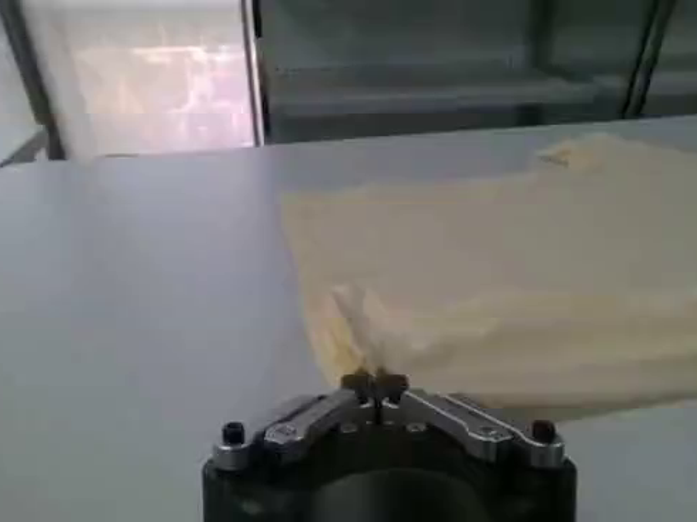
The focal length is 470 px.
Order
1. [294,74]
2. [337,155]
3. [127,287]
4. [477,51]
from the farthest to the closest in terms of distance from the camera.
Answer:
1. [477,51]
2. [294,74]
3. [337,155]
4. [127,287]

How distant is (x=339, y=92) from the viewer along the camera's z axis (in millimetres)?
1193

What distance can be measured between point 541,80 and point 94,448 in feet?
4.772

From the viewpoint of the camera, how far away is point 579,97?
1.288 metres

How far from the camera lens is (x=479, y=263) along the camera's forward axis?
34.6 cm

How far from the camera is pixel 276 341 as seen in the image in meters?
0.287

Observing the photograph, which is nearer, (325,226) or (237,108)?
(325,226)

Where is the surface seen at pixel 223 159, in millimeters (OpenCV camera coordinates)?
(-154, -125, 578)

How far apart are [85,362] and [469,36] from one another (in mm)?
1530

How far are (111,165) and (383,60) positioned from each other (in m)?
1.107

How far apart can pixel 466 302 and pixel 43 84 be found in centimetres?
169.4

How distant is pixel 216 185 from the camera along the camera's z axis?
510 millimetres

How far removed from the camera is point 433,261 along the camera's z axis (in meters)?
0.350

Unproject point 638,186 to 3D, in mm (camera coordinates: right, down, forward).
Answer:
(302, -78, 488)

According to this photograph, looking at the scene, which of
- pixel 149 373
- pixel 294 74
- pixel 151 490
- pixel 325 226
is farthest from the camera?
pixel 294 74

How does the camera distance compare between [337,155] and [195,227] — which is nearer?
[195,227]

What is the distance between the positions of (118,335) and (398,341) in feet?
0.577

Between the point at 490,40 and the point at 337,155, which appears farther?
the point at 490,40

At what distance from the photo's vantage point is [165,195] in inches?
19.21

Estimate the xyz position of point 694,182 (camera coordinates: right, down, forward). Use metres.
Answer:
(0.371, -0.084, 0.501)

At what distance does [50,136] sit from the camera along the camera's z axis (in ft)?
5.092

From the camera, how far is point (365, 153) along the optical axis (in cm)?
59.6

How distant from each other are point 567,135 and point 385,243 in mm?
432
